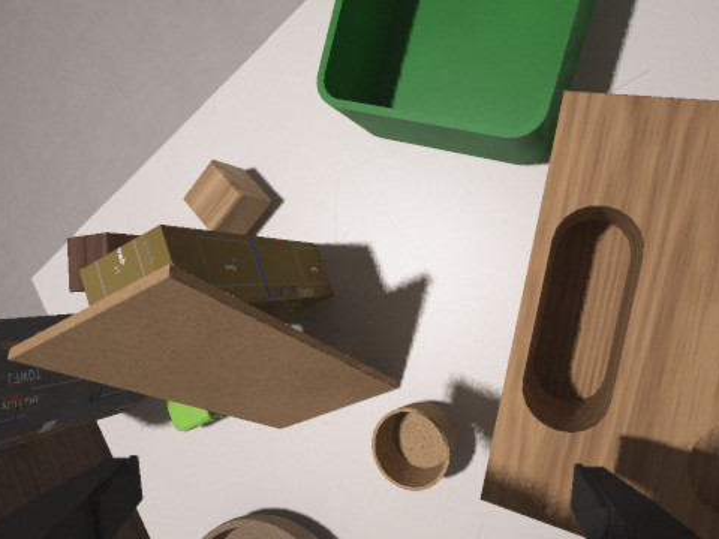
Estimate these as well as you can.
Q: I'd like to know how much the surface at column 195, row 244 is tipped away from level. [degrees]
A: 90 deg
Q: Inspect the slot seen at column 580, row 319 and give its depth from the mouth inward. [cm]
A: 4.1 cm
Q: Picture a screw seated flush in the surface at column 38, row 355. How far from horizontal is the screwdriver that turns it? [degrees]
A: 27 deg
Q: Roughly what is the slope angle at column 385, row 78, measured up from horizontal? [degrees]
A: 0 deg
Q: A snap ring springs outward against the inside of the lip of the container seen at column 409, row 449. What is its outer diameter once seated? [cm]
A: 3.5 cm
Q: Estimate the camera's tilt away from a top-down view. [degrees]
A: 24 deg
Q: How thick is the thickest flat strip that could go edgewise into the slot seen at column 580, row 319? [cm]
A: 2.6 cm
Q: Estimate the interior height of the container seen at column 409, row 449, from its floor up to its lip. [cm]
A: 1.9 cm
